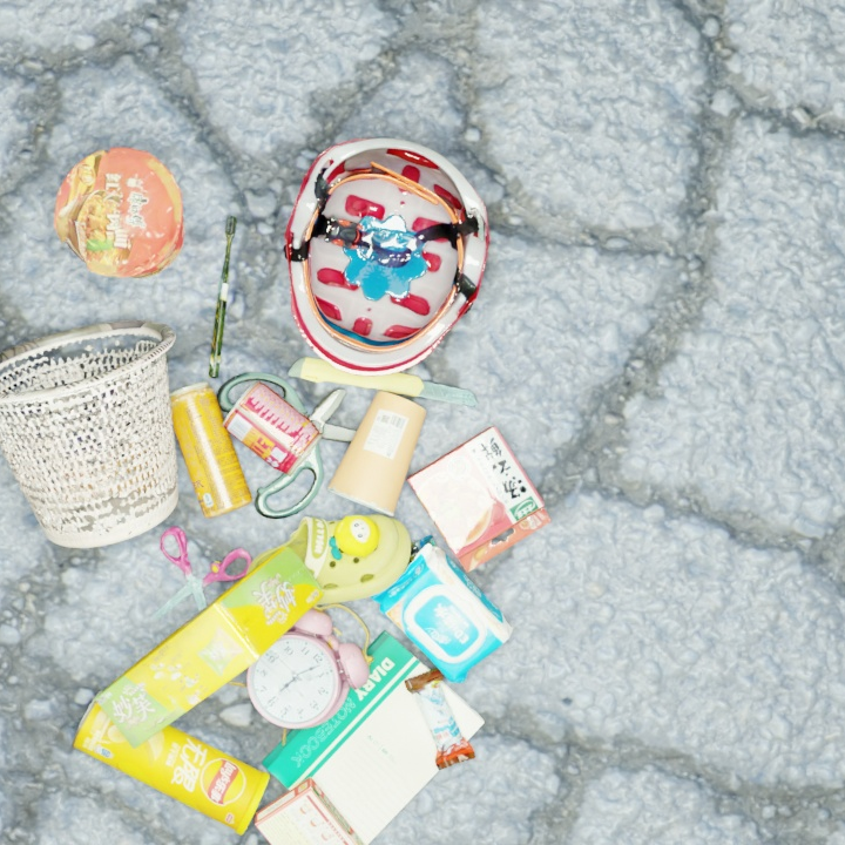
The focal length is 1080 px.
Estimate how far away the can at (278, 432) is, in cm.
117.2
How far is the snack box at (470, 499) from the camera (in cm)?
118.2
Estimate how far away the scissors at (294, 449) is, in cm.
121.5
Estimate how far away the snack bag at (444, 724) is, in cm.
117.9
